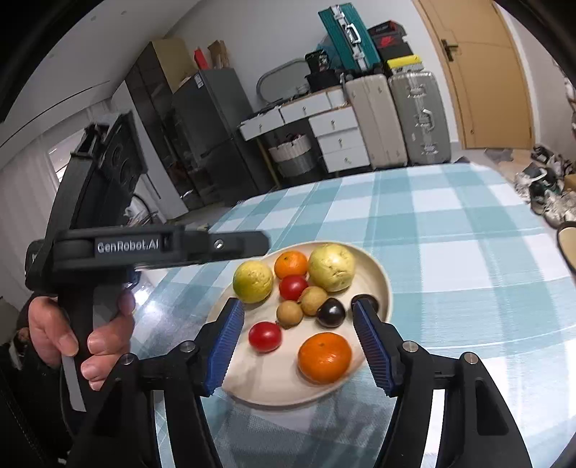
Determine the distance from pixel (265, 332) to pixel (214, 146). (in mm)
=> 2136 mm
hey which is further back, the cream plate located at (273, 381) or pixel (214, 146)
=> pixel (214, 146)
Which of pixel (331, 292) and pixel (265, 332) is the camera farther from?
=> pixel (331, 292)
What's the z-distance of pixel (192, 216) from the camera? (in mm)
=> 2715 mm
